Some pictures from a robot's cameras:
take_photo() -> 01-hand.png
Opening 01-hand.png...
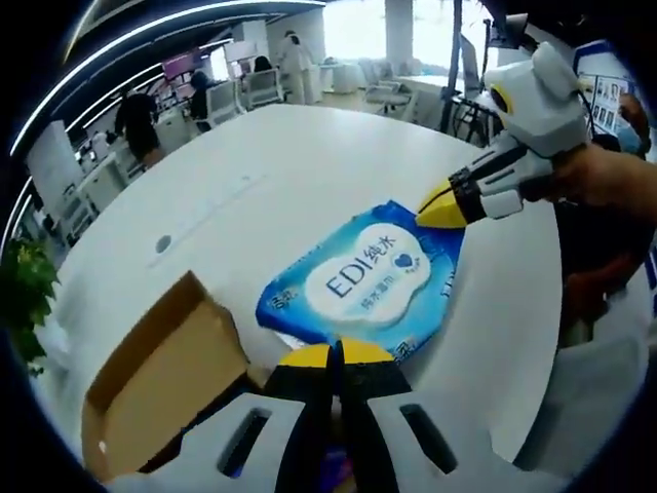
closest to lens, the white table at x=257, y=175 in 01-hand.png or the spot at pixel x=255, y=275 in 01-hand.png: the spot at pixel x=255, y=275 in 01-hand.png
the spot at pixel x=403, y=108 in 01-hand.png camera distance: 2146 millimeters
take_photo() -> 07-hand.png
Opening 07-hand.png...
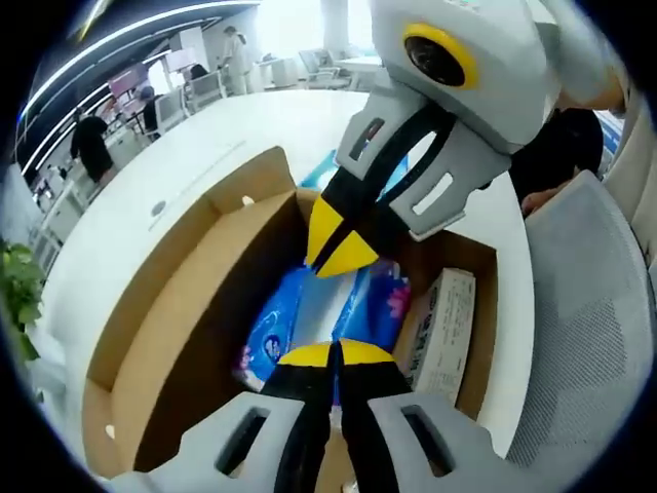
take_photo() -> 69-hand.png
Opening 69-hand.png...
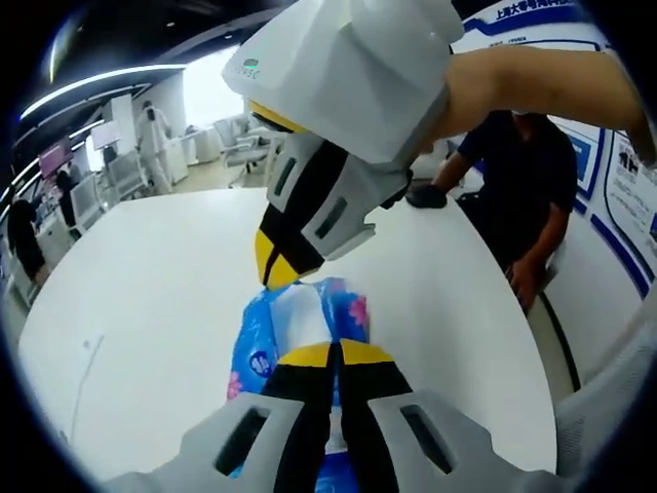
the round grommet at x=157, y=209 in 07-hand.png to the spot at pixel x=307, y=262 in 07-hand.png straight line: 364 millimeters
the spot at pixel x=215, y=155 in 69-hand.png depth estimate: 3577 millimeters
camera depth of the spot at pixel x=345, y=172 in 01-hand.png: 385 millimeters
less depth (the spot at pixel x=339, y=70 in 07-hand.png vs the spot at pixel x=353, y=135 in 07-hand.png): the spot at pixel x=353, y=135 in 07-hand.png
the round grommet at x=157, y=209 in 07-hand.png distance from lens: 302 millimeters
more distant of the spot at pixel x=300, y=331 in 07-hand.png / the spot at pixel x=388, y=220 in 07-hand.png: the spot at pixel x=300, y=331 in 07-hand.png
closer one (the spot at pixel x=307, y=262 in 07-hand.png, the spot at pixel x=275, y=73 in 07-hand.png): the spot at pixel x=307, y=262 in 07-hand.png
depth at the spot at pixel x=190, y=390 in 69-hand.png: 132 millimeters
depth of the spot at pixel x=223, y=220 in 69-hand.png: 369 millimeters
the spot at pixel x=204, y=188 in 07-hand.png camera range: 320 millimeters
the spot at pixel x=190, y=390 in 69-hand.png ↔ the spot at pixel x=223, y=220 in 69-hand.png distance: 308 millimeters
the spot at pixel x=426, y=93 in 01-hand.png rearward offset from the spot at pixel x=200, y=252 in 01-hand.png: 1397 millimeters
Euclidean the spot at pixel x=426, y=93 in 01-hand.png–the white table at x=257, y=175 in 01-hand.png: 2178 millimeters
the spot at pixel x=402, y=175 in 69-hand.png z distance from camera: 91 millimeters
